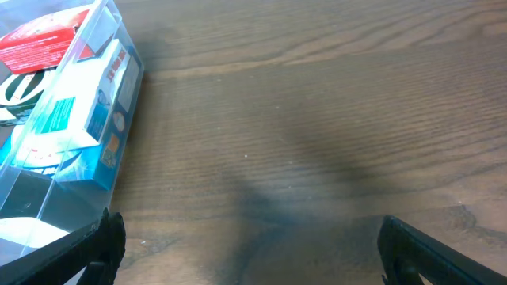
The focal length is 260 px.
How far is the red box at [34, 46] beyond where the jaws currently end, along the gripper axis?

Roughly 16.9 cm.

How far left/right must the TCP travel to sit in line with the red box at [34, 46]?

My estimate is 19.5 cm to the left.

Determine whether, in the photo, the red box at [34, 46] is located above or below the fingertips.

The red box at [34, 46] appears above the fingertips in the photo.

